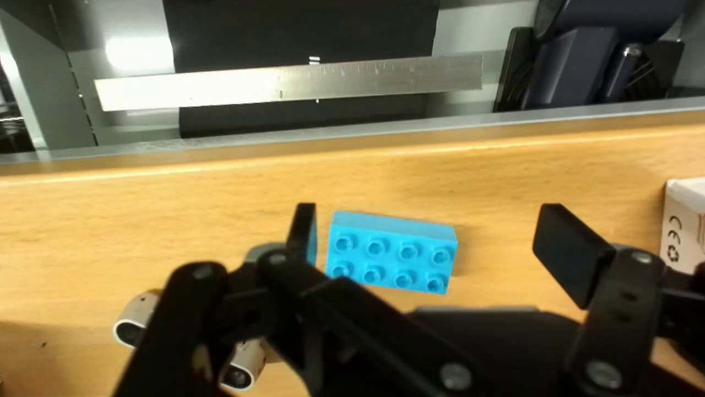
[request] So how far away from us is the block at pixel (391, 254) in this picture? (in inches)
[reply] 8.2in.
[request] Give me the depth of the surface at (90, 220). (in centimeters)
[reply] 23.1cm.
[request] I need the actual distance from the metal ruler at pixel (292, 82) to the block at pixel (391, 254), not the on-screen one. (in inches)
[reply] 6.6in.
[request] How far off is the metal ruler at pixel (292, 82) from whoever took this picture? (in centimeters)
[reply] 30.7cm.
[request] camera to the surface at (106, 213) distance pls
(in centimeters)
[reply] 22.9cm.
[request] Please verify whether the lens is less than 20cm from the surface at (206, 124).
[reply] No.
